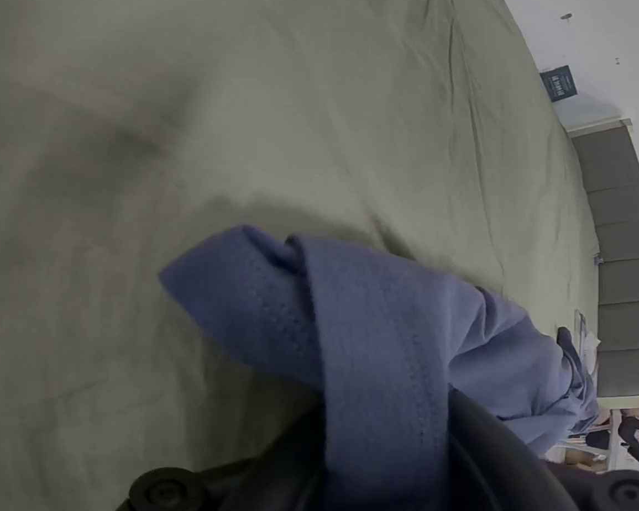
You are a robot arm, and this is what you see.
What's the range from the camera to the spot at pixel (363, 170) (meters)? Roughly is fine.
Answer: 0.14
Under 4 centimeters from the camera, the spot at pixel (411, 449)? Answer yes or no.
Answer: No
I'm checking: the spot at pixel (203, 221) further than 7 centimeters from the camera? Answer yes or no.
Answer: Yes
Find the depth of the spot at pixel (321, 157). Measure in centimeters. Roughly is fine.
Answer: 13
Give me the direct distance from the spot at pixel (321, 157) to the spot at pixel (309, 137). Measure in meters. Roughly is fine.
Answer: 0.01
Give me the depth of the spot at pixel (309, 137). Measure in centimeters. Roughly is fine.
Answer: 12
